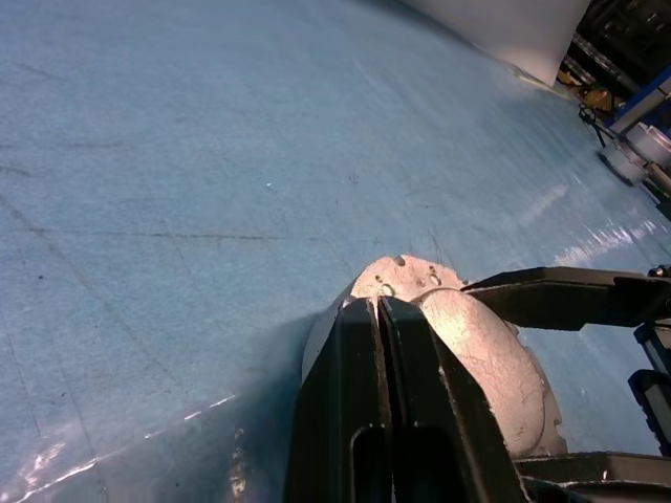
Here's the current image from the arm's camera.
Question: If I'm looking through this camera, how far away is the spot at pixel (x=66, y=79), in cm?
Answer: 17.8 cm

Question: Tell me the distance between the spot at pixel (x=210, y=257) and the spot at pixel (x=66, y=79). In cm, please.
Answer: 10.5 cm

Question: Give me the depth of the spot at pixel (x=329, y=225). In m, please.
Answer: 0.211 m

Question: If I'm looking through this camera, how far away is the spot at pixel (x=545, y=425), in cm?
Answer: 12.8 cm

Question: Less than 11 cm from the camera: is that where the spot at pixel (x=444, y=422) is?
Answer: Yes

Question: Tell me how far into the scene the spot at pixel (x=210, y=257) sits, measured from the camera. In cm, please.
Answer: 16.1 cm

